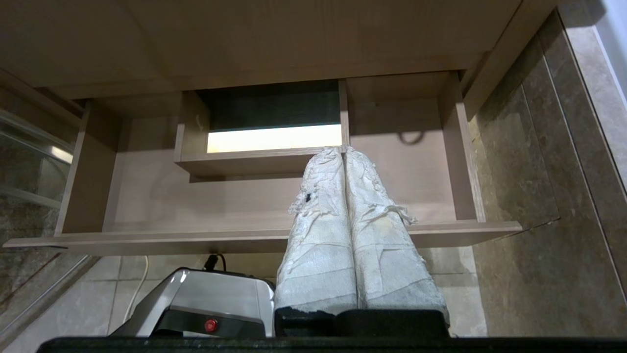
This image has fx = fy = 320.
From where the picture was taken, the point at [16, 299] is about 0.972 meters away.
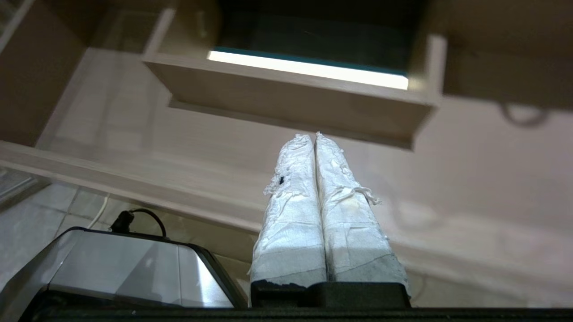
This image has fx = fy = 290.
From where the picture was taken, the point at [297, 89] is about 0.411 meters away.
